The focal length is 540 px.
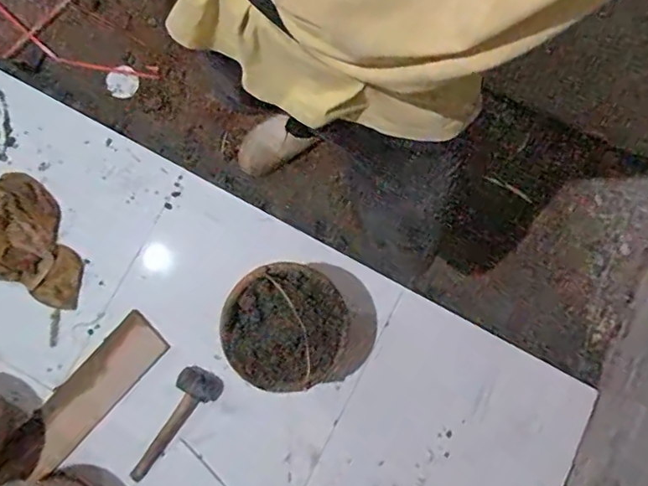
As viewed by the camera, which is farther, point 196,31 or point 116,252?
point 116,252

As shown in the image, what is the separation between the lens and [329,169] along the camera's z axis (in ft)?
4.30

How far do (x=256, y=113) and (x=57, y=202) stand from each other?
52.0 centimetres

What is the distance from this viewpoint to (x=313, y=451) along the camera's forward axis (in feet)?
4.12

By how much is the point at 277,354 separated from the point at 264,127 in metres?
0.54

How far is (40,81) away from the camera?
128.6 centimetres

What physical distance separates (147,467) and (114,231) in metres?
0.53

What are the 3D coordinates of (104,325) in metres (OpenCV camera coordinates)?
(-0.505, 0.184, 1.246)

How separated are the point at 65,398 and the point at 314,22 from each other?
112.9 cm

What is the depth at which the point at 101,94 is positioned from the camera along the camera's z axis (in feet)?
4.25

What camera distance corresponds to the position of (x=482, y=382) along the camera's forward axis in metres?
1.28

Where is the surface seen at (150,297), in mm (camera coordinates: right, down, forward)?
(-409, 122, 1272)

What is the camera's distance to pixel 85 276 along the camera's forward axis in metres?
1.25

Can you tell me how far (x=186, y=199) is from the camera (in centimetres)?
127.4

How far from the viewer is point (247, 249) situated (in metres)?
1.31

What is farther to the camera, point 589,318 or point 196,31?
point 589,318

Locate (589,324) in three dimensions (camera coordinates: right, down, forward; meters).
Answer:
(0.595, 0.176, 1.273)

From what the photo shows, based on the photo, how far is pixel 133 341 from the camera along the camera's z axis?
1254mm

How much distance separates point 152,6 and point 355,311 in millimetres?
900

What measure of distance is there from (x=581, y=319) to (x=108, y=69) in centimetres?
128.2
